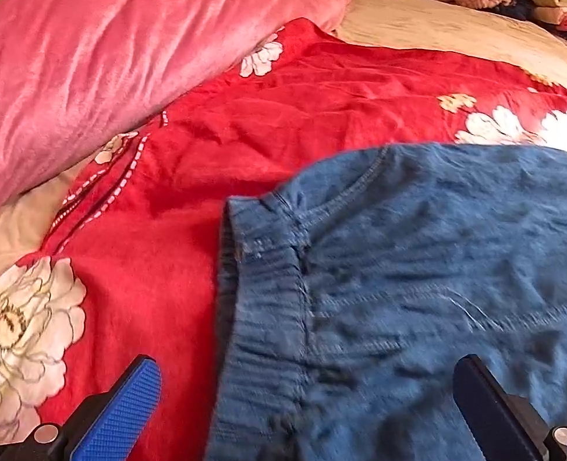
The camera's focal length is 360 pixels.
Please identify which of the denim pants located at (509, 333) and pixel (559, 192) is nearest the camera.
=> the denim pants located at (509, 333)
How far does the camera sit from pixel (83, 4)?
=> about 28 cm
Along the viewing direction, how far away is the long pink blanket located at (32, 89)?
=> about 25 cm
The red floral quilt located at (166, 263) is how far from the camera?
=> about 22 cm
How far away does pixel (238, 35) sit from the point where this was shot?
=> about 44 cm
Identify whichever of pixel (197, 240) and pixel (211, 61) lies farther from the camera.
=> pixel (211, 61)
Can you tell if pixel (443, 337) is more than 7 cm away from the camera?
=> yep
